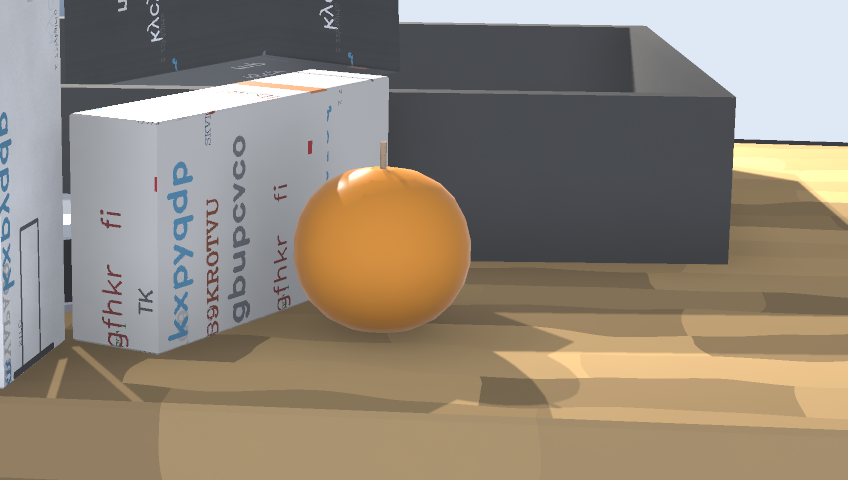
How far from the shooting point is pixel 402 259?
767mm

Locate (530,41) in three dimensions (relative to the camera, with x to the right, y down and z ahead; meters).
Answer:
(0.061, -0.114, 1.199)

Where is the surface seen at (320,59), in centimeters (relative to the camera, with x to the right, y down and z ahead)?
(-5.1, -8.8, 102.3)

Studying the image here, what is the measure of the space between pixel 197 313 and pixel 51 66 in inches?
4.20

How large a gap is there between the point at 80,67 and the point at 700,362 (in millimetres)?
451

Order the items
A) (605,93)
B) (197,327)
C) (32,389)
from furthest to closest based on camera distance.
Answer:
(605,93), (197,327), (32,389)

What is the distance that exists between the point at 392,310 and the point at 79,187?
123 mm

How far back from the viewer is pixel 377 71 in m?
1.06

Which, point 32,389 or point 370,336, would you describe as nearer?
point 32,389

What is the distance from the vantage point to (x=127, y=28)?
1.07 metres

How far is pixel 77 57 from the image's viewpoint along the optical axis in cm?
109.4

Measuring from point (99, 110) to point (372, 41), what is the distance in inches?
11.83

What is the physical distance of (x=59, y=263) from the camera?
2.516 ft

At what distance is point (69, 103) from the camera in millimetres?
909

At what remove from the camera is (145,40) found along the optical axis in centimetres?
105.7

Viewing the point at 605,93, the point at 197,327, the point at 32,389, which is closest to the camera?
the point at 32,389

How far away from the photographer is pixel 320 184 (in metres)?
0.84

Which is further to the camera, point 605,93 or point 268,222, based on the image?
point 605,93

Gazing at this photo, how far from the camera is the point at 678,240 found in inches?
36.57

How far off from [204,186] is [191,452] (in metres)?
0.12

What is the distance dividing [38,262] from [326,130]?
0.15 m

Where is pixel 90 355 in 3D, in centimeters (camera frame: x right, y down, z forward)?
(-12.1, 4.2, 76.0)
